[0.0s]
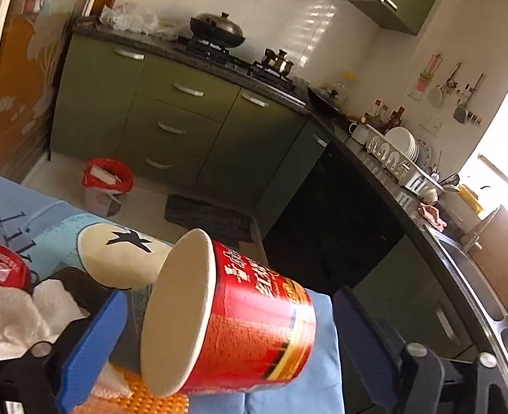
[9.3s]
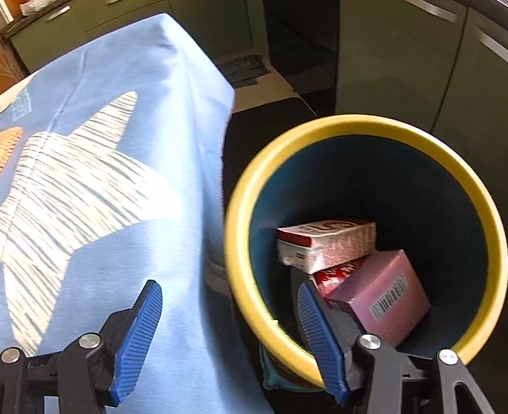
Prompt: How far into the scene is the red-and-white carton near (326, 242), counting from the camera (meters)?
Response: ~0.27 metres

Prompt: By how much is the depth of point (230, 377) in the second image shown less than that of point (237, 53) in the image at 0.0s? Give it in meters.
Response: 1.42 metres

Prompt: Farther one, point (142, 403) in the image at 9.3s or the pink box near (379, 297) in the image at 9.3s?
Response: The pink box near (379, 297) in the image at 9.3s

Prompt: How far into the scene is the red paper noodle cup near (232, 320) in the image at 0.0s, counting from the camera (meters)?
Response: ~0.16 metres

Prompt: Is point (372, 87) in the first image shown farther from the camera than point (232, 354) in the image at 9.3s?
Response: Yes

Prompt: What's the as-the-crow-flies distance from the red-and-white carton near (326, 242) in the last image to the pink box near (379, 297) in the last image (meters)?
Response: ~0.07 metres

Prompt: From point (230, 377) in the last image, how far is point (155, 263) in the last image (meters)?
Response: ~0.10 metres

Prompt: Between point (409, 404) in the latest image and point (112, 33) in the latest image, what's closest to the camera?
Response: Point (409, 404) in the latest image

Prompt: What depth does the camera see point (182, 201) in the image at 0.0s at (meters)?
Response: ~1.57 metres

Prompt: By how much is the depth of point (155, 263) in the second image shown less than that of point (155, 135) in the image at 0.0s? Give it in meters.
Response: 1.17 metres

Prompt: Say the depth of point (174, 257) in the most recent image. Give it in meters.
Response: ~0.15 metres

